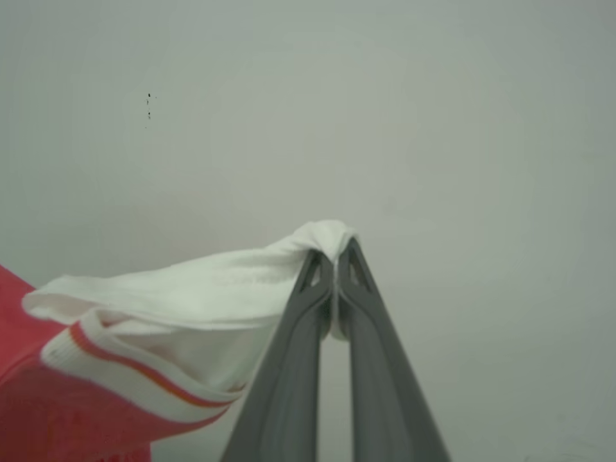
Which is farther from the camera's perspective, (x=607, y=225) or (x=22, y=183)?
(x=22, y=183)

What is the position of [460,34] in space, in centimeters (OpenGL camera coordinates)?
(17.2, 22.3, -33.4)

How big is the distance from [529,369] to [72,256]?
744 mm

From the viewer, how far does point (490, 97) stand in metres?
0.339

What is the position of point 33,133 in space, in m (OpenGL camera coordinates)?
(-0.451, 0.161, -0.531)

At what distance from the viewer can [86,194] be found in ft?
1.730

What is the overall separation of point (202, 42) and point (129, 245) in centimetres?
33.0

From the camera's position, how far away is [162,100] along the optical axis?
1.489ft

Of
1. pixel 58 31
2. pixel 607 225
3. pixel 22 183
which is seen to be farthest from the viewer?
pixel 22 183

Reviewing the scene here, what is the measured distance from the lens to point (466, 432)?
443 millimetres

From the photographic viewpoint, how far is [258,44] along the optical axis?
39.8cm

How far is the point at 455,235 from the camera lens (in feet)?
1.258

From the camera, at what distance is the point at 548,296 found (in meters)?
0.367

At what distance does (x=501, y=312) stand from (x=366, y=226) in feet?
0.688

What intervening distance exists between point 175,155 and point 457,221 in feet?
1.318

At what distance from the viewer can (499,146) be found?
348mm

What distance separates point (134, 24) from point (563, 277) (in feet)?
2.171

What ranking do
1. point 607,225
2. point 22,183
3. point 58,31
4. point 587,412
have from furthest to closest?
1. point 22,183
2. point 58,31
3. point 587,412
4. point 607,225

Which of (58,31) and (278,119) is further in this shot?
(58,31)

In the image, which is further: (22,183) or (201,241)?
(22,183)

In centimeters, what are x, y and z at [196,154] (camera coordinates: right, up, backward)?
(-15.8, 11.0, -45.8)

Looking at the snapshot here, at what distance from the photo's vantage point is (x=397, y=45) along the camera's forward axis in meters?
0.353

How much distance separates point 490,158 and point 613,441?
44.1cm
